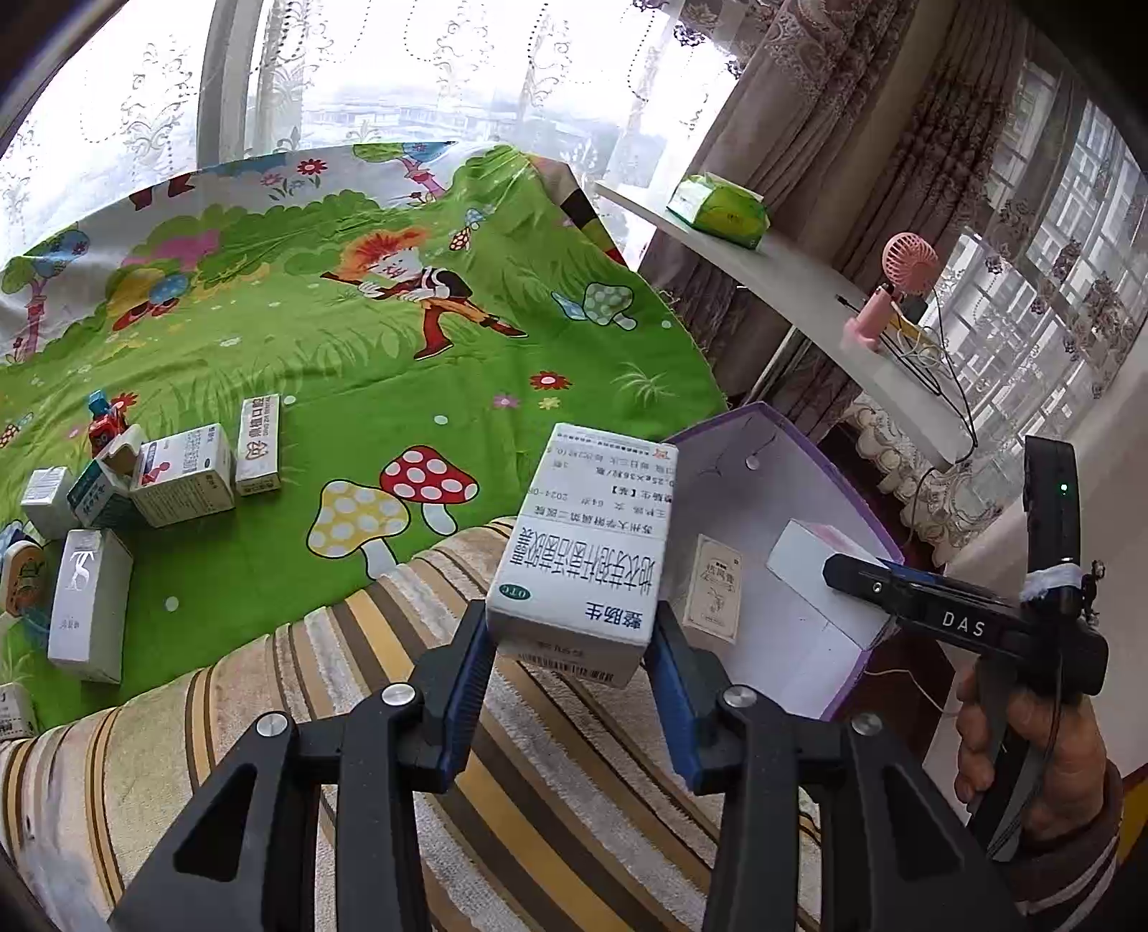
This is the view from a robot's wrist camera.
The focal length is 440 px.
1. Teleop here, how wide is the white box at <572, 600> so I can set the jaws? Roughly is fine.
4 centimeters
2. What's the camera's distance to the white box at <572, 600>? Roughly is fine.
10 centimeters
